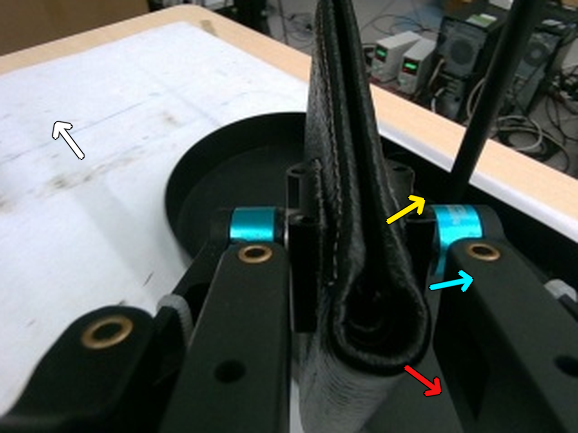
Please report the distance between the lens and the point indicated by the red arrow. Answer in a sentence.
The camera sees the point indicated by the red arrow at a depth of 7.2 in.
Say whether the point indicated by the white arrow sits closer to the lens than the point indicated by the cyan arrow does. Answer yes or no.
no
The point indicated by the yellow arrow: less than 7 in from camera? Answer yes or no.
no
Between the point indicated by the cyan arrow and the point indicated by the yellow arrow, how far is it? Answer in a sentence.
Measured point to point, the point indicated by the yellow arrow and the point indicated by the cyan arrow are 8.0 in apart.
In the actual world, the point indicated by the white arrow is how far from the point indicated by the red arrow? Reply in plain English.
Straight-line distance, the point indicated by the white arrow to the point indicated by the red arrow: 13.6 in.
